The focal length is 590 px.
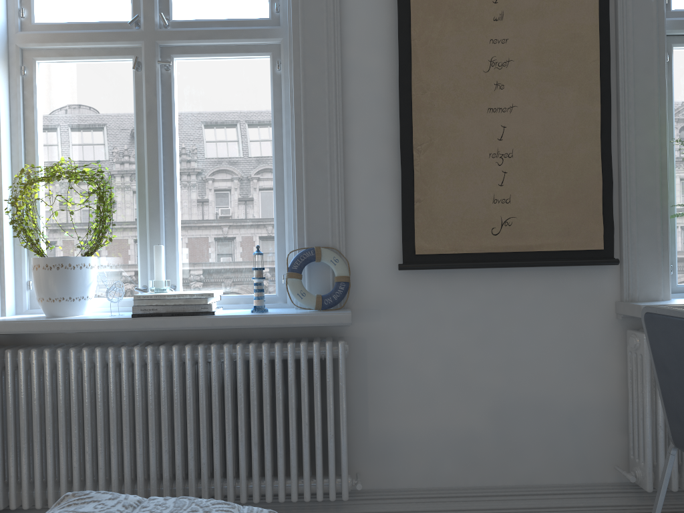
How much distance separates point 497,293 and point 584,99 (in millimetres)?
754

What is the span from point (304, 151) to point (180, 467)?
117 cm

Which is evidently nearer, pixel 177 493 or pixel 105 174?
pixel 177 493

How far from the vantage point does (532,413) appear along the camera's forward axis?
216 cm

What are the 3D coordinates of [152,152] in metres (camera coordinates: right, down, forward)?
(-0.71, -0.43, 2.21)

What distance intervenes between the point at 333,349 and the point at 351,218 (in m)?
0.47

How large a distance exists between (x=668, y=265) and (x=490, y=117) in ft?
2.75

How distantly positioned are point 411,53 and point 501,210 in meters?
0.64

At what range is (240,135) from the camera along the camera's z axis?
2266 millimetres

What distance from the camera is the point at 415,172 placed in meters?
2.11

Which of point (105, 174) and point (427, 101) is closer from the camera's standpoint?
point (427, 101)

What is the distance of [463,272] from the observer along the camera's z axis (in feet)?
7.07

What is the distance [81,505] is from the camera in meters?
0.80

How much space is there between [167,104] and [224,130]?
0.23 meters

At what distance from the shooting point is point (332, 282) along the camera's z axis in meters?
2.13

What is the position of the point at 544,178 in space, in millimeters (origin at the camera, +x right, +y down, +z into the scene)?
(722, -317, 2116)

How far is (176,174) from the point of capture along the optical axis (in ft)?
7.37

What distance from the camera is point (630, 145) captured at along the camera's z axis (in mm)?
2136

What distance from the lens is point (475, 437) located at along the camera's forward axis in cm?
216

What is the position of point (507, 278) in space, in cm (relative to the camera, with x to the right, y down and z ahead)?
(60, 4, 216)
